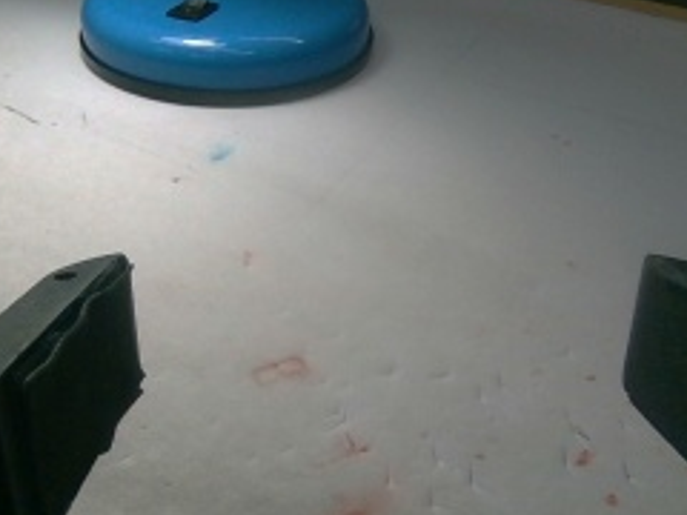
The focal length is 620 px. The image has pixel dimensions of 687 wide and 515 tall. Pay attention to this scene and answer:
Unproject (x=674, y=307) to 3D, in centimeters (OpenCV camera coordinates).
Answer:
(4.6, 0.7, 8.7)

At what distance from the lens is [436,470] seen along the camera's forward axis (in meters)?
0.14

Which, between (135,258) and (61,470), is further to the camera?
(135,258)

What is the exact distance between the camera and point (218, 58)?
0.26 meters

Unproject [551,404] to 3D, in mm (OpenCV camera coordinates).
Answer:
(53, 37, 158)

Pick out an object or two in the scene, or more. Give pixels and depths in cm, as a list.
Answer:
- small dark switch (193,7): 27.4 cm

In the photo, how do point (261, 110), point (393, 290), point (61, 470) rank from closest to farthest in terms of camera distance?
point (61, 470) < point (393, 290) < point (261, 110)

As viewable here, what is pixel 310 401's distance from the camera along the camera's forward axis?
154mm

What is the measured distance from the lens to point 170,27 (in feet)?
0.87

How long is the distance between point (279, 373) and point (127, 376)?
0.234ft

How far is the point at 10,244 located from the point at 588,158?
0.21 meters

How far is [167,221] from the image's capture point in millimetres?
204

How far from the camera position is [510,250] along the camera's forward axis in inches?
8.05

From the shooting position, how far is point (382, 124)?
26.3 cm

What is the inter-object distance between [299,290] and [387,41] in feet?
0.64

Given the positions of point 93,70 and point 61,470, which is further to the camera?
point 93,70

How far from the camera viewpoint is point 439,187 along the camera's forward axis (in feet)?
0.75

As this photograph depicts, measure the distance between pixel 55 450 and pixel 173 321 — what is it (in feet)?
0.33
